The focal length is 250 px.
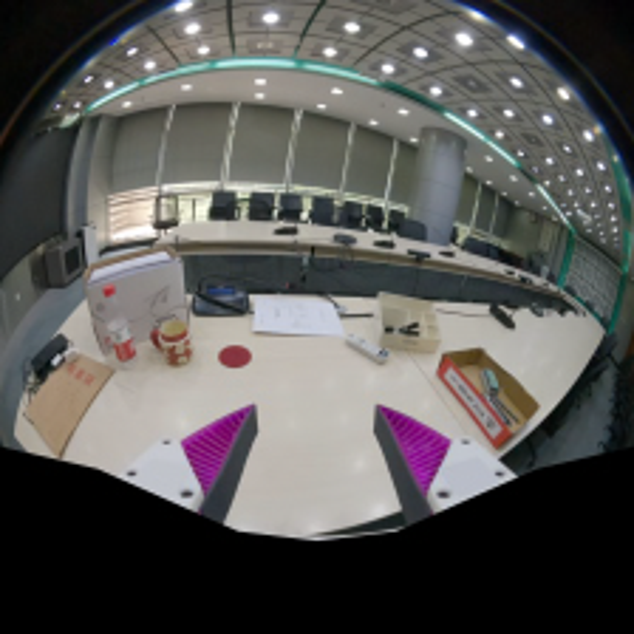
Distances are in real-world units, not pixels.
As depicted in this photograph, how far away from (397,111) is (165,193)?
4.707 meters

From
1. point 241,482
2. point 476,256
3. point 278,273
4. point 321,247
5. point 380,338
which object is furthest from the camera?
point 476,256

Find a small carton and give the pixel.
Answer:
(406,324)

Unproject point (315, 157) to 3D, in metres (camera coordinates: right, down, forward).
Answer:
(-0.066, -3.509, 4.662)

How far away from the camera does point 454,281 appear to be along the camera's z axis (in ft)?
11.478

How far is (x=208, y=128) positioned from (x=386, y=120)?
3619mm

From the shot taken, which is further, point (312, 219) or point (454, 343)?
point (312, 219)

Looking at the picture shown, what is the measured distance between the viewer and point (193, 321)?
0.736 m

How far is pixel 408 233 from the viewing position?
3482mm

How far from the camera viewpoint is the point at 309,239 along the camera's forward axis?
203.7 centimetres

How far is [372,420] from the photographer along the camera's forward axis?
510mm

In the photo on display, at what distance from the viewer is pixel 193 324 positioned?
723 millimetres

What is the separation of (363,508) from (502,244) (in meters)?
11.099

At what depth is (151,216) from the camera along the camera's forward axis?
3.816 metres

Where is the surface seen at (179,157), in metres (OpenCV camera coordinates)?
(-2.740, -3.131, 3.508)

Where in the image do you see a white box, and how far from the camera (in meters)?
(128, 298), 0.508 meters

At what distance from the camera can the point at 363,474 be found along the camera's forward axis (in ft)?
1.268

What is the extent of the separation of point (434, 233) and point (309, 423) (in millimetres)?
4661

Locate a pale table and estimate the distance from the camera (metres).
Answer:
[312,383], 0.592 metres
